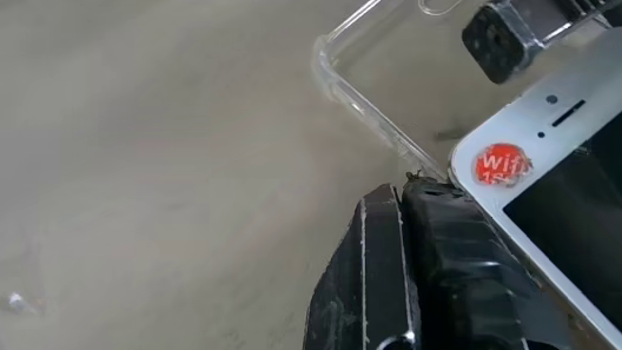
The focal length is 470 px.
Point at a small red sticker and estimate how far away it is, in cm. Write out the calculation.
Position in the image: (503, 163)
Endpoints: (475, 165), (531, 165)
Apparent size = 531 − 475 = 56 px
True size ≈ 1.2 cm
Depth = focal length × true size / apparent size = 470 × 1.2 / 56 = 10.1 cm
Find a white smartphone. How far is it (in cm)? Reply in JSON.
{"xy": [591, 153], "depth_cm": 9.5}
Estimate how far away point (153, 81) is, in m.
0.126
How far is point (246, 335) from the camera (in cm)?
9.5
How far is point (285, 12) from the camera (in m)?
0.129
